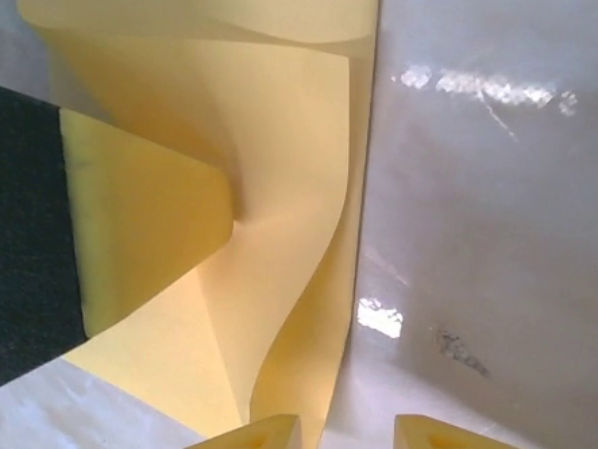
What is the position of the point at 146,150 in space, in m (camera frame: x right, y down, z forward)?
(-0.025, -0.012, 0.091)

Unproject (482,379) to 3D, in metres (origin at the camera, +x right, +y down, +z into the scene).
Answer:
(0.034, 0.029, 0.096)

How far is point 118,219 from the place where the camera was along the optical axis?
0.085 m

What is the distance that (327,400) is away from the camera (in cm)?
11.6

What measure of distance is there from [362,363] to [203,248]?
0.040 metres

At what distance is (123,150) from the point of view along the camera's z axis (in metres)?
0.086

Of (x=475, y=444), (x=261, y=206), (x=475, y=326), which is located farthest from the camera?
(x=261, y=206)

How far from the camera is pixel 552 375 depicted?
3.48 inches

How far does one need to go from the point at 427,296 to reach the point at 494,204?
0.022 m

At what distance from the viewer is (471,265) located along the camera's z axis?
0.304 feet

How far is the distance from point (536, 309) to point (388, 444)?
0.044 metres

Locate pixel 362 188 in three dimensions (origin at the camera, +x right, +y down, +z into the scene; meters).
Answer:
(0.012, -0.007, 0.102)

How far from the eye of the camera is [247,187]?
0.116 metres

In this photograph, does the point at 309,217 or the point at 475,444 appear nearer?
the point at 475,444

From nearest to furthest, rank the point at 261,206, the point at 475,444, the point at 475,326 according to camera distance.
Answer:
the point at 475,444 < the point at 475,326 < the point at 261,206

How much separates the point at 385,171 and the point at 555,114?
3.1 cm

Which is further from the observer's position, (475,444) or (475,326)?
(475,326)

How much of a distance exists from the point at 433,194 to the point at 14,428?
0.180m

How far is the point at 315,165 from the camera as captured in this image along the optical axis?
106 millimetres

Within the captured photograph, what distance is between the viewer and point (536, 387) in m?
0.090

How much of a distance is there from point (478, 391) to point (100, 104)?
109 millimetres

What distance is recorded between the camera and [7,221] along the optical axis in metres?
0.073

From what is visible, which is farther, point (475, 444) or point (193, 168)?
point (193, 168)
